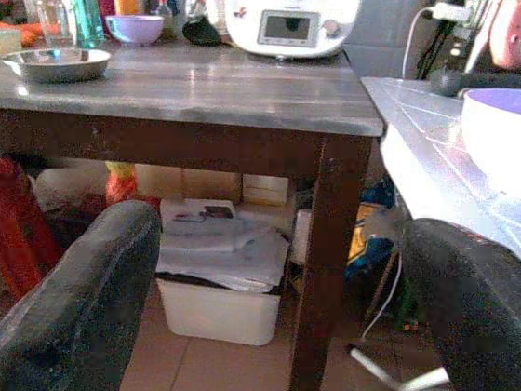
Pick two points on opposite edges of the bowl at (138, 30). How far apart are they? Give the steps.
Physical size ~ 12.2 cm
Edges: (110, 30), (162, 30)
Apparent size = 162 - 110 = 52 px
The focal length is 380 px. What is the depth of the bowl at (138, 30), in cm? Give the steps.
Distance = focal length * physical size / apparent size = 380 * 12.2 / 52 = 89.2 cm
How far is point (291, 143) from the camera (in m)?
0.488
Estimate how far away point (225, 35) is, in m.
1.009
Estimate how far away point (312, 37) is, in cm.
76.7
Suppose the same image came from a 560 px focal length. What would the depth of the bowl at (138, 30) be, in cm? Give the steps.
Distance = focal length * physical size / apparent size = 560 * 12.2 / 52 = 131.4 cm
